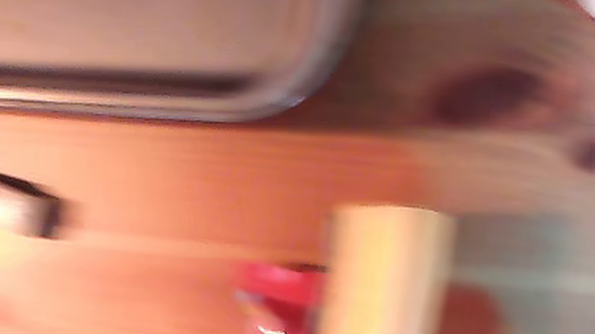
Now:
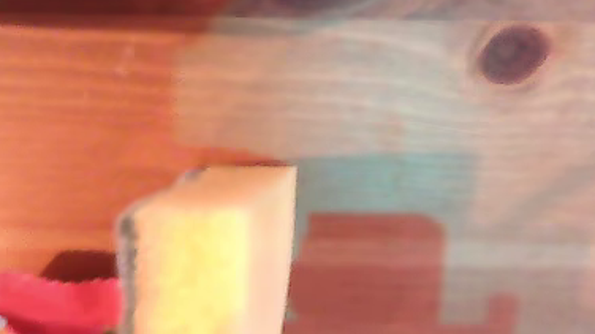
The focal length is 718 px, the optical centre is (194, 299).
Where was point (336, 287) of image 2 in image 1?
[473, 300]
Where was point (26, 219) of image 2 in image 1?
[275, 242]
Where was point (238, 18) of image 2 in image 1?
[419, 129]
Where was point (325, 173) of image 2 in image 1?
[471, 223]
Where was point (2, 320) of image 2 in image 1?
[251, 295]
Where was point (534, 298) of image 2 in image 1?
out of view
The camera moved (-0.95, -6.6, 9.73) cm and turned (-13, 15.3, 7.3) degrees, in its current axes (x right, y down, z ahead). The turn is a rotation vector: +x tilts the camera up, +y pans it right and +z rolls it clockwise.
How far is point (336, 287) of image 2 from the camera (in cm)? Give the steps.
Same point in image 1: (473, 300)
Lens distortion: small
Corrected for the turn = (473, 300) rotated by (13, -15.3, -7.3) degrees = (261, 116)
Shift in y = 116 − 287 = -171 px
Pixels from centre = 116 − 299 = -183 px
Depth = (focal length × move down − pixels from centre × move ahead) / shift = (718 × (-6.6) − (-183) × 9.73) / (-171) = (-4738.8 − (-1780.59)) / (-171) = -2958.21 / (-171) = 17.3 cm
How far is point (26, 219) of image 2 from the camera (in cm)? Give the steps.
Same point in image 1: (275, 242)
Lens distortion: small
Corrected for the turn = (275, 242) rotated by (13, -15.3, -7.3) degrees = (62, 73)
Shift in y = 73 − 219 = -146 px
Pixels from centre = 73 − 299 = -226 px
Depth = (focal length × move down − pixels from centre × move ahead) / shift = (718 × (-6.6) − (-226) × 9.73) / (-146) = (-4738.8 − (-2198.98)) / (-146) = -2539.82 / (-146) = 17.4 cm
